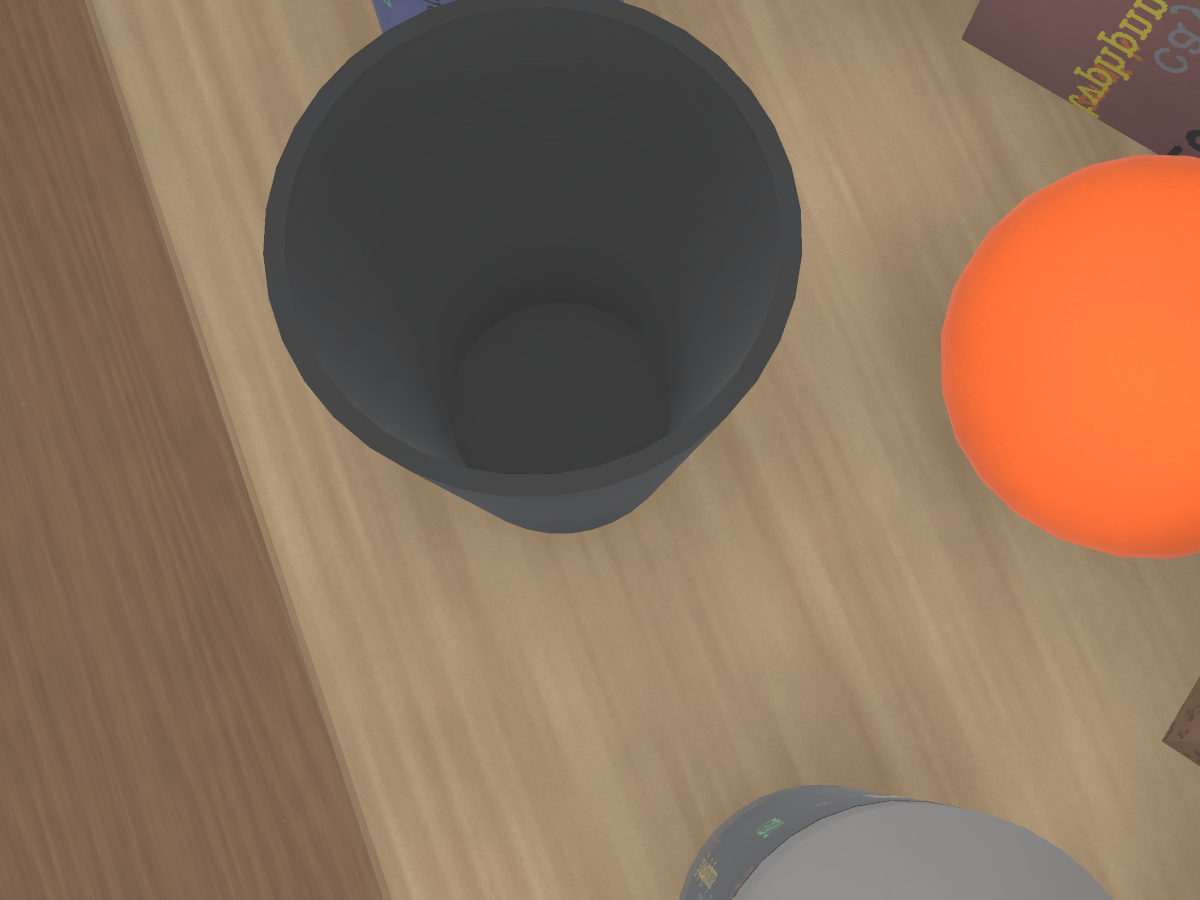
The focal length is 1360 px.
Query: Measure the straight-line distance from pixel (1083, 219) to the cup at pixel (534, 252).
Result: I get 10.4 centimetres.
Query: Measure the straight-line distance from pixel (972, 339) to pixel (389, 569).
Result: I get 12.8 centimetres.
Query: Measure the straight-line distance from pixel (333, 227) to pixel (821, 831).
Result: I get 11.5 centimetres.
Query: Measure the straight-line distance from pixel (454, 312) to pixel (464, 439).
Result: I get 2.9 centimetres.
Query: I'd like the distance from the camera to the cup at pixel (534, 252).
Result: It's about 27.2 centimetres away.
Query: For pixel (454, 312) and pixel (333, 227), which is farther from the camera?
Result: Pixel (454, 312) is further away.
Query: Looking at this photo, would you say pixel (464, 439) is nearer to the camera than pixel (821, 831)? Reply YES or NO.
Result: NO.
